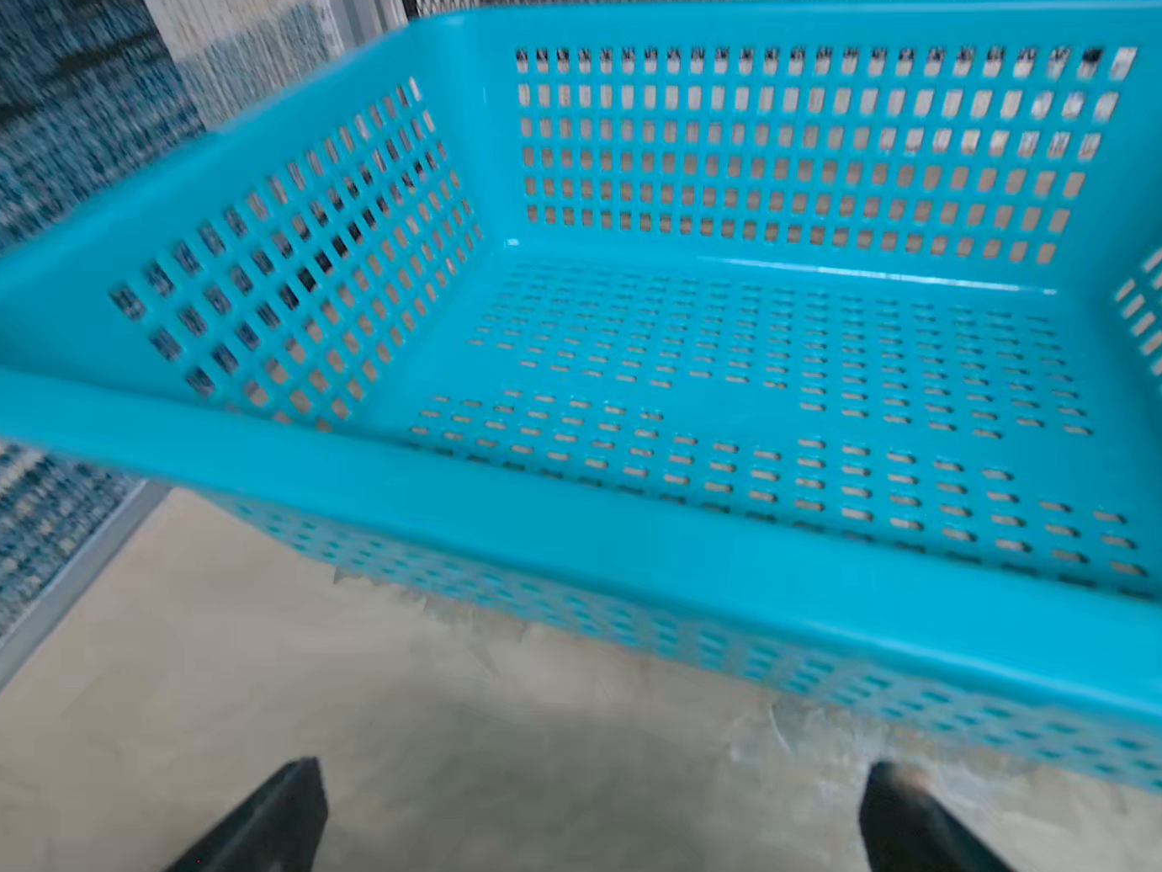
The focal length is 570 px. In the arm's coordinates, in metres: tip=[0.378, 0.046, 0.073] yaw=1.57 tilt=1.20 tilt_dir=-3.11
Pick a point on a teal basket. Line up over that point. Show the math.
Teal basket: pixel (602, 523)
Going straight down, the gripper lands at: (606, 810)
Error right in the image ≈ 0.005 m
Error up in the image ≈ 0.014 m
Image right, in the arm's axes = (cos(yaw), sin(yaw)) = (cos(1.57), sin(1.57)) = (0.001, 1.000)
Image up, in the arm's axes = (-sin(yaw), cos(yaw)) = (-1.000, 0.001)
Move = error right × image right + error up × image up = 0.005 × (0.001, 1.000) + 0.014 × (-1.000, 0.001) = (-0.014, 0.005) m
Goal = tip + move = (0.378, 0.046) + (-0.014, 0.005) = (0.364, 0.051) m
Distance to move = √((-0.014)² + 0.005²) = 0.015 m
Lined up already (within 0.02 m)? 0.015 < 0.02, so yes
